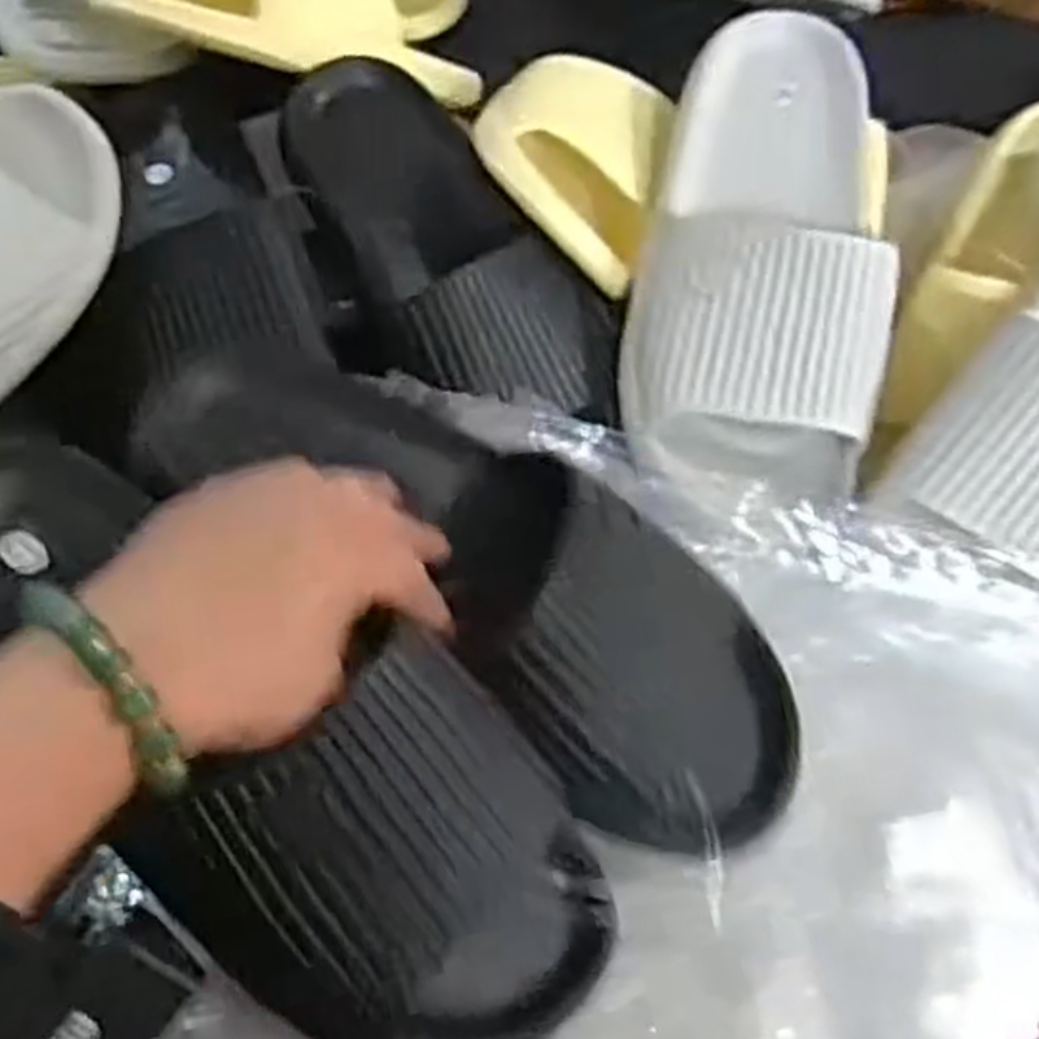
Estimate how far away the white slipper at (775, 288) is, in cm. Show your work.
Edges: (823, 19), (719, 481)
Physical size parallel to the image plane ≈ 21.4 cm
Apparent size = √((823 − 719)² + (481 − 19)²) = 474 px
Focal length ≈ 1180 px
Distance from the camera = focal length × physical size / apparent size = 1180 × 21.4 / 474 = 53.3 cm
